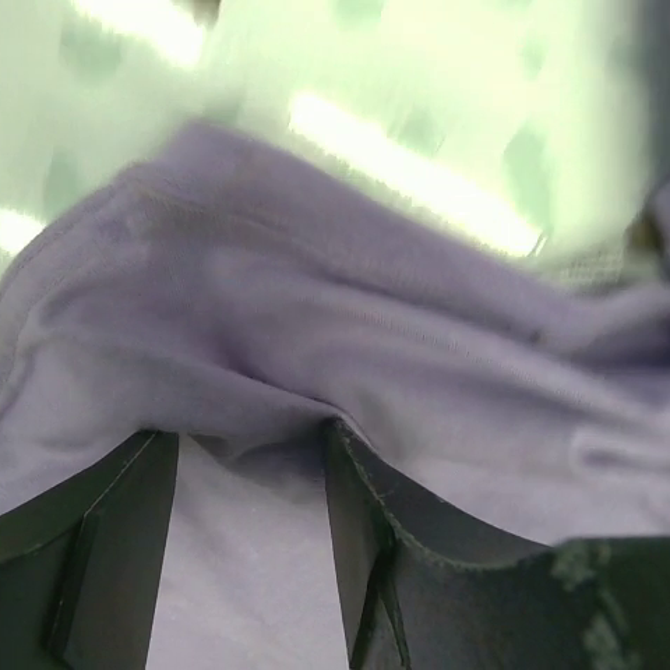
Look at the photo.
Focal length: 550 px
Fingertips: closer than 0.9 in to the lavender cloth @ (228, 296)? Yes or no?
no
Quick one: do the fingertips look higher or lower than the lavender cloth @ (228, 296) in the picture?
lower
